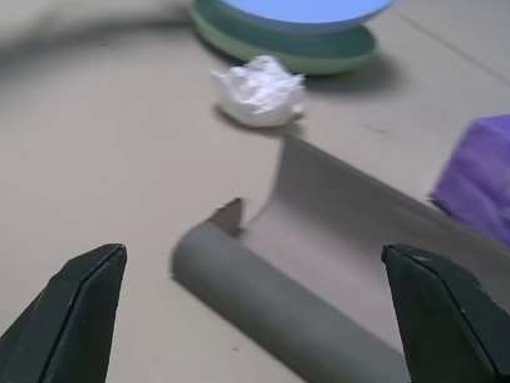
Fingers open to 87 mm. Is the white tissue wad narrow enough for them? yes
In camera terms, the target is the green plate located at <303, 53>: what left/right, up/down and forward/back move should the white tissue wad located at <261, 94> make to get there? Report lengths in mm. right: 46 mm, up: 57 mm, forward: 79 mm
